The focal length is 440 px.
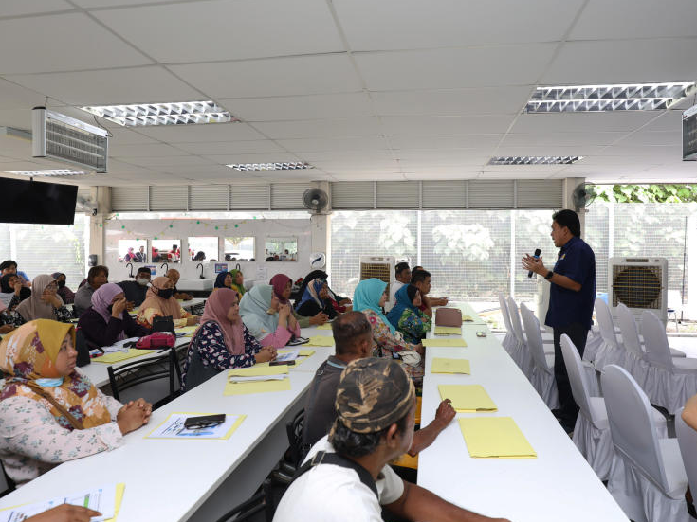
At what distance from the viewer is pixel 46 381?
1804mm

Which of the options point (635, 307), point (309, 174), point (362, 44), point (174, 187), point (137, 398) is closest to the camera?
point (362, 44)

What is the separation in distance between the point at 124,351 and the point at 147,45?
2234mm

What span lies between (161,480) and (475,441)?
1149mm

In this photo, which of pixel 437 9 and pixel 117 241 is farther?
pixel 117 241

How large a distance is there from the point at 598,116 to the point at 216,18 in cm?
329

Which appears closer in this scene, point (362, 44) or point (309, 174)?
point (362, 44)

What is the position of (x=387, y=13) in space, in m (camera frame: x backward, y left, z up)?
(-2.19, -0.20, 1.25)

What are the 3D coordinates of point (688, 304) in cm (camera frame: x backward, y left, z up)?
(-761, -621, -79)

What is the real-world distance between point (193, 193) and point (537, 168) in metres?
6.33

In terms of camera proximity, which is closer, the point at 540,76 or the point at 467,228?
the point at 540,76

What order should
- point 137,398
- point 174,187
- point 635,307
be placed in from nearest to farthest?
point 137,398 < point 635,307 < point 174,187

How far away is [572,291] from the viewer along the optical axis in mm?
3205

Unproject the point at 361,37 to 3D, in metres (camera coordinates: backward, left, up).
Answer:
(-2.45, -0.08, 1.26)

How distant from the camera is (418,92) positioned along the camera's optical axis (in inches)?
129

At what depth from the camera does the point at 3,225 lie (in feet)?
32.9

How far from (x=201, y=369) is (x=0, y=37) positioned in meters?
2.21

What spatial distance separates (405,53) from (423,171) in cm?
426

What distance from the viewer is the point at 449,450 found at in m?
1.67

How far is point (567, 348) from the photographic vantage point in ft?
8.29

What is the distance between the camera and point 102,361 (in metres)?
3.26

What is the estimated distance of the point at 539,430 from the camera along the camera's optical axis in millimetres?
1804

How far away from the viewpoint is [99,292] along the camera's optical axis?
13.0ft
